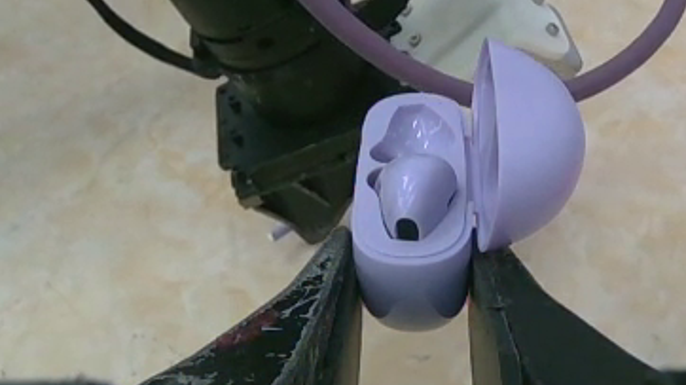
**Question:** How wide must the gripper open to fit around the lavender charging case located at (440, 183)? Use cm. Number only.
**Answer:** 4.6

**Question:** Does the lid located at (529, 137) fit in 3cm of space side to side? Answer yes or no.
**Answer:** yes

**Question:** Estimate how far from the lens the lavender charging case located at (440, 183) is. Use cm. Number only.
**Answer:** 12.4

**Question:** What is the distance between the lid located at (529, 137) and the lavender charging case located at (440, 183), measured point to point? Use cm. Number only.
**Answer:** 1.8

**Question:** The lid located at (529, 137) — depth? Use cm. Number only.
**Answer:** 11.6

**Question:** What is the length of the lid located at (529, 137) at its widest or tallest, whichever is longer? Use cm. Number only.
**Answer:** 3.2

